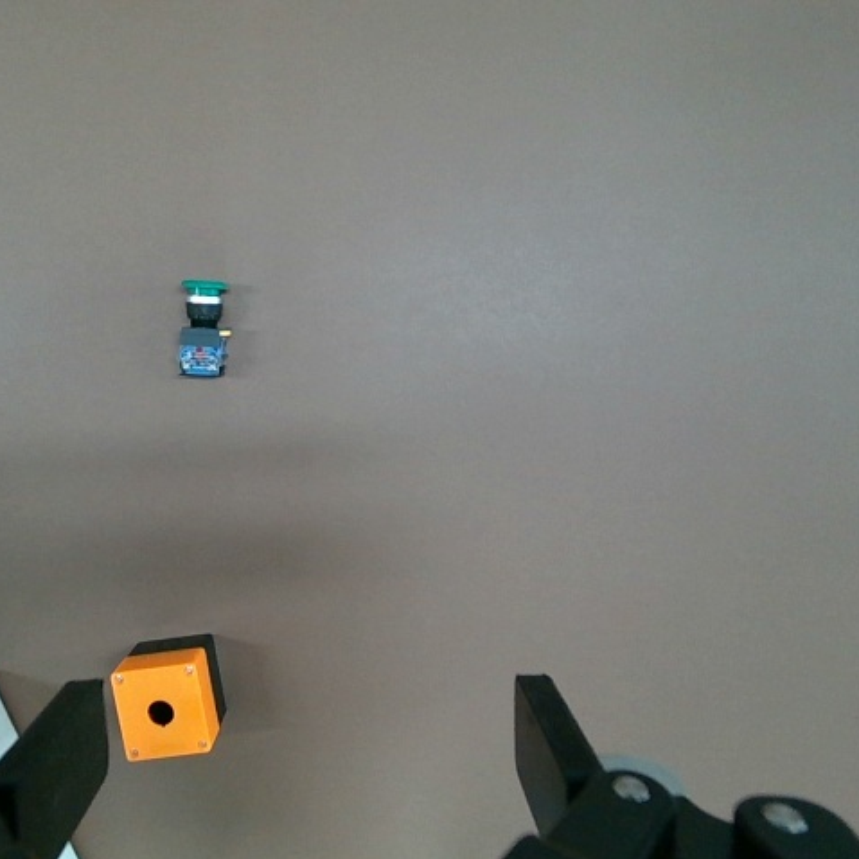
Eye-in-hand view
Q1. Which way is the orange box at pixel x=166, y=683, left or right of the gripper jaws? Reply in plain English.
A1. To center on the orange box, the arm must translate left.

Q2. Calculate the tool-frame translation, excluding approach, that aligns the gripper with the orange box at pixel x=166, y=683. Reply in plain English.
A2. To line the gripper up with the orange box at pixel x=166, y=683 in its own frame, it should move 14.1 cm to the left and 18.9 cm down.

